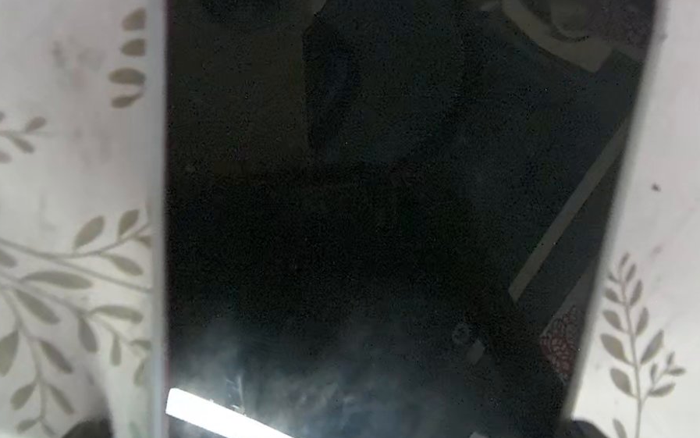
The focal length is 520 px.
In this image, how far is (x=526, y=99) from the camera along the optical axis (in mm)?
83

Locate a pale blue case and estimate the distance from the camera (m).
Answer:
[398,172], 0.085 m

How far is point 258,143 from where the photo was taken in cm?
8.0

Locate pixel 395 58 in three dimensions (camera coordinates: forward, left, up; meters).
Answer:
(0.078, -0.007, 0.023)

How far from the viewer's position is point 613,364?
0.358ft

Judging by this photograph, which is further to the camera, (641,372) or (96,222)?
(641,372)

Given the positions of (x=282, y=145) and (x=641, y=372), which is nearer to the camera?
(x=282, y=145)

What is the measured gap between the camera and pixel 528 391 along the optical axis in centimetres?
10.6

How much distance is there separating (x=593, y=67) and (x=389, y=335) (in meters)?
0.055

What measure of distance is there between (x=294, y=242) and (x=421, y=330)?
0.028m

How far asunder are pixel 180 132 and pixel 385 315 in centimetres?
4.5

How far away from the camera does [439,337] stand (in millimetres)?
98

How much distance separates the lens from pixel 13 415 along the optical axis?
95 millimetres

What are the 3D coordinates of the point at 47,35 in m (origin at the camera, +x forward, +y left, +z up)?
(0.071, 0.043, 0.024)

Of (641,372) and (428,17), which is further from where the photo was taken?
(641,372)

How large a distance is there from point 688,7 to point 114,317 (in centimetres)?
10.5

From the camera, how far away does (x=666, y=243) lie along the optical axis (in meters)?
0.099

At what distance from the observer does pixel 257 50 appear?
0.075m
